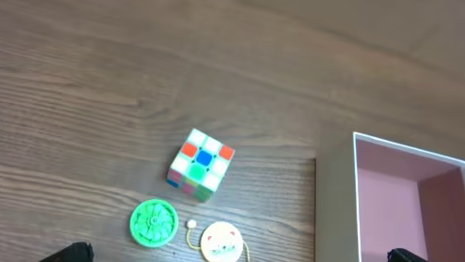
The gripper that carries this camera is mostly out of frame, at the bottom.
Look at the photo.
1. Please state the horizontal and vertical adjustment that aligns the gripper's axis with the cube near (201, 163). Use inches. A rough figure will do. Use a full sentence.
To line the gripper up with the cube near (201, 163) in its own frame, it should move 2 inches left and 3 inches down.
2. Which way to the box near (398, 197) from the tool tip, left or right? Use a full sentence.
Relative to my fingers, the box near (398, 197) is on my right.
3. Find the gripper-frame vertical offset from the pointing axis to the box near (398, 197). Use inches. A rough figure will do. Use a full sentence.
In gripper coordinates, the vertical correction needed to align with the box near (398, 197) is 8 inches down.
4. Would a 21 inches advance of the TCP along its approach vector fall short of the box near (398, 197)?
nope
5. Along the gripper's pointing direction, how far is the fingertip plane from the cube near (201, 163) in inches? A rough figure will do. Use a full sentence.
Along the gripper's pointing direction, the cube near (201, 163) lies ahead of the fingertips by 9 inches.
